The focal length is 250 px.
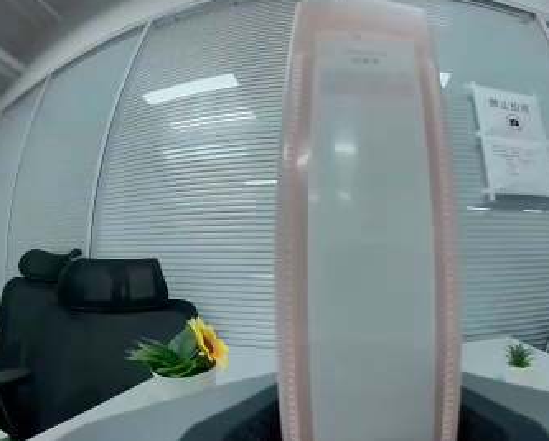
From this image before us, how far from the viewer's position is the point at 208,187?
3.021 ft

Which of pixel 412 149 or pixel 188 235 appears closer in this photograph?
pixel 412 149

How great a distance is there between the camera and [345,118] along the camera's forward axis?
80 millimetres

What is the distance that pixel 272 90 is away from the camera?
3.059ft

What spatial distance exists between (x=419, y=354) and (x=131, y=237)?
3.691 feet

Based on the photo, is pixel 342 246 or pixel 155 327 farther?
pixel 155 327

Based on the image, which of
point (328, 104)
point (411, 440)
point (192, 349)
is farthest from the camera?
point (192, 349)

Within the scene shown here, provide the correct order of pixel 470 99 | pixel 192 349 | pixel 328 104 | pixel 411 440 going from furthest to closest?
pixel 470 99, pixel 192 349, pixel 328 104, pixel 411 440

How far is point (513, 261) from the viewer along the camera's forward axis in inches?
22.06

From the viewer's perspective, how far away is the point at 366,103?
0.079m

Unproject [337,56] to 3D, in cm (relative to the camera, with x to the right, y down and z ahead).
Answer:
(2.0, -6.3, 8.6)

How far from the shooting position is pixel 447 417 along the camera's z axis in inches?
1.96

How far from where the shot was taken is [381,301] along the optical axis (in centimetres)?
6.4

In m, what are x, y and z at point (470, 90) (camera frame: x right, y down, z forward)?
(0.701, -0.539, 0.708)

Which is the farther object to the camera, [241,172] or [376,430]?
[241,172]

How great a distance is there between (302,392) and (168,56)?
1507 mm

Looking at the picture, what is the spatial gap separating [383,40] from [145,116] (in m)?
1.267

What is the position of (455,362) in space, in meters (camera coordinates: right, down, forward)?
(0.053, 0.044, 0.054)

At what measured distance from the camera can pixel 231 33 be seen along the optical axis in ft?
3.577

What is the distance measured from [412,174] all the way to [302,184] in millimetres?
36

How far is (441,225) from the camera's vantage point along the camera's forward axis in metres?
0.065

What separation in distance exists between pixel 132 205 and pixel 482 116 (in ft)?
4.553

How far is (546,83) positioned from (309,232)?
4.633 ft
